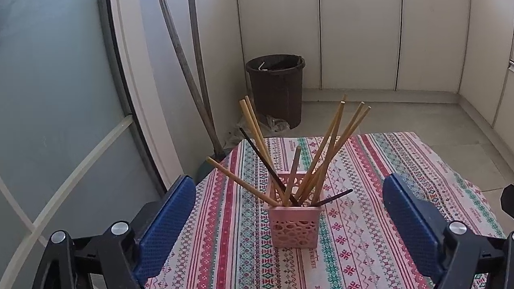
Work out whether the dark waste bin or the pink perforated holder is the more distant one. the dark waste bin
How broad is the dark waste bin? 21.6cm
